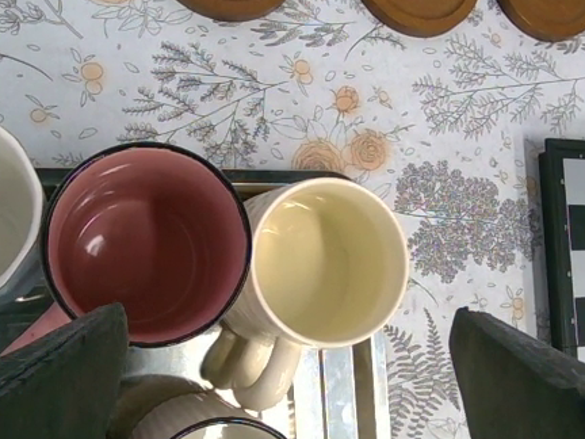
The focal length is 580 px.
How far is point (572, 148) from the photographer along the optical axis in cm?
45.1

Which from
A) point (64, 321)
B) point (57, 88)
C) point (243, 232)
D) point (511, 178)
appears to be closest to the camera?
point (64, 321)

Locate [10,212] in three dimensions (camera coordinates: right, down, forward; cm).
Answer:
(-15.0, -0.4, 31.0)

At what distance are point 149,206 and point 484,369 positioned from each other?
0.27m

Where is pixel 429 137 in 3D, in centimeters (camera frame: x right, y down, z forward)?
(10.2, -6.0, 43.6)

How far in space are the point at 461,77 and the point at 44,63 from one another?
0.30 m

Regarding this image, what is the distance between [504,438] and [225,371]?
247 mm

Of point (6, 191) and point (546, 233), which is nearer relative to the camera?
point (6, 191)

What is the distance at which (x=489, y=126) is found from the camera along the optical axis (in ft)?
1.49

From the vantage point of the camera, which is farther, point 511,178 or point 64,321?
point 511,178

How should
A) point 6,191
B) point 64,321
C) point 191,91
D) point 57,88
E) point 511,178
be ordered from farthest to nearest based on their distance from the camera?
point 511,178, point 191,91, point 57,88, point 6,191, point 64,321

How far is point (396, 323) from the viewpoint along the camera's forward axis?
406 millimetres

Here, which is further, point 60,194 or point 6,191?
point 6,191

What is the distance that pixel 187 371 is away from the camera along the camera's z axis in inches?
14.01

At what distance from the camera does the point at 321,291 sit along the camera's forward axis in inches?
14.95

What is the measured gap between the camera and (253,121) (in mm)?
393

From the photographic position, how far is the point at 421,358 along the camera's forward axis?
40.9 cm

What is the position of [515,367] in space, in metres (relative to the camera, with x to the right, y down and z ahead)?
(0.042, 0.028, 0.107)

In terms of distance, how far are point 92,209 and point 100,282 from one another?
0.04 metres

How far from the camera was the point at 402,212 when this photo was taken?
1.379 ft

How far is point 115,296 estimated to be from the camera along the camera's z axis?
1.135 feet

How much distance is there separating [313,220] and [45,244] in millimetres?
190

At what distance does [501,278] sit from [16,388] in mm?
404
